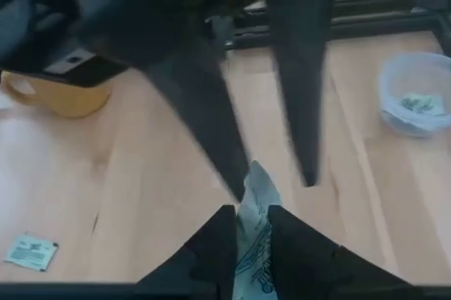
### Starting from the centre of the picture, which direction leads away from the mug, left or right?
right

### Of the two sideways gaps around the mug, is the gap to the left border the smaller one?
yes

